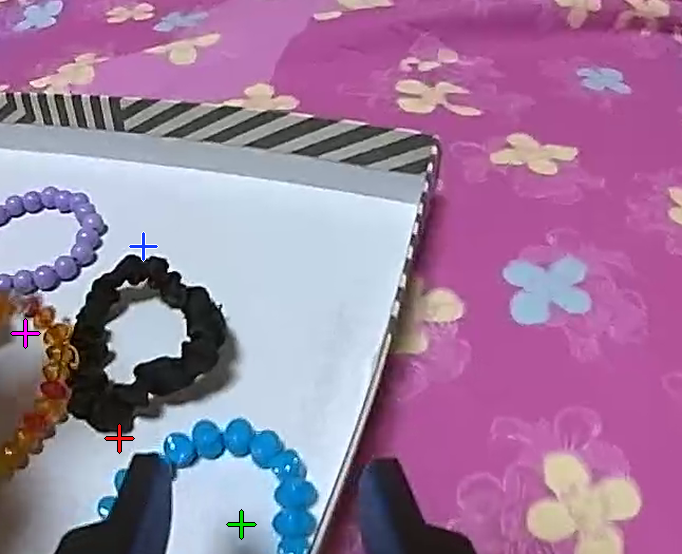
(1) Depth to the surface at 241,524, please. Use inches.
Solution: 6.9
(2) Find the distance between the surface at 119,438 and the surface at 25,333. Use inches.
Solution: 2.6
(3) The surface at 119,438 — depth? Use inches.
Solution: 7.6
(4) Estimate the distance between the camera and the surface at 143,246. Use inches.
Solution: 10.2
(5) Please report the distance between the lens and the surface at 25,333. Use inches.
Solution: 8.8
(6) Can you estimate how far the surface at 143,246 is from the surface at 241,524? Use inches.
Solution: 5.1
